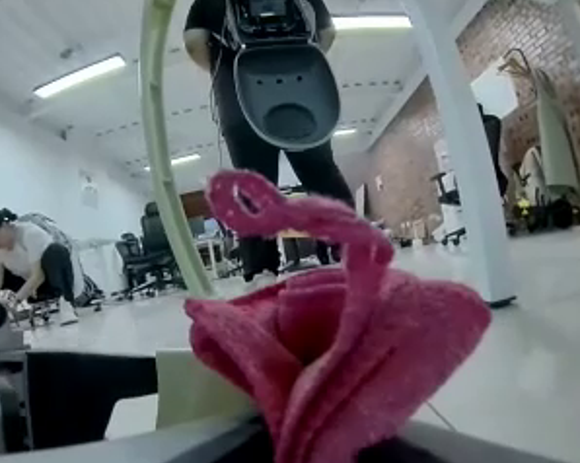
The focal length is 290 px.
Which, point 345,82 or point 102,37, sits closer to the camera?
point 102,37

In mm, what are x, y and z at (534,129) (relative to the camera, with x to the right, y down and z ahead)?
(2273, -1021, 2221)

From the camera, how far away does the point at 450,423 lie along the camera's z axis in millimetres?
168

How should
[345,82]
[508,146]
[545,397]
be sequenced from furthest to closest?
[345,82]
[508,146]
[545,397]

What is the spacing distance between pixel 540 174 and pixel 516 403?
7.790 ft

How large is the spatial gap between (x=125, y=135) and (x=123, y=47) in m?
2.279

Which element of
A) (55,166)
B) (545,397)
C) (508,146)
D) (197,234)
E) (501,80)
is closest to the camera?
(545,397)

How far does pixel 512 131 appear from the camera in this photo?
2491mm

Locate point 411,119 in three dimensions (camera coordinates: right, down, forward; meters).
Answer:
(2.018, -1.915, 4.609)

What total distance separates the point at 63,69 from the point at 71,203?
200.7 centimetres

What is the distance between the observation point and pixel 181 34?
3099 mm

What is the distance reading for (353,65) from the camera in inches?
168.09

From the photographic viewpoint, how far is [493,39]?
2.445m

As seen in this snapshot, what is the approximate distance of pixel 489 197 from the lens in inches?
16.46

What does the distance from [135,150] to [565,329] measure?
6.705 metres

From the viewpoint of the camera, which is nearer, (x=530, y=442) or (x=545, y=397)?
(x=530, y=442)

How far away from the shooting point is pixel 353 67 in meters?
4.313

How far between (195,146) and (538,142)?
5873mm

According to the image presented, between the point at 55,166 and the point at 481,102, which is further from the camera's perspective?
the point at 55,166

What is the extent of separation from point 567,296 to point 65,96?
5165 mm

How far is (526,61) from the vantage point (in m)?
1.845

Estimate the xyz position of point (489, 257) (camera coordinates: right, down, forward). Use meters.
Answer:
(0.317, 0.037, 0.409)

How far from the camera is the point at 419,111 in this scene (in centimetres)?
431.9
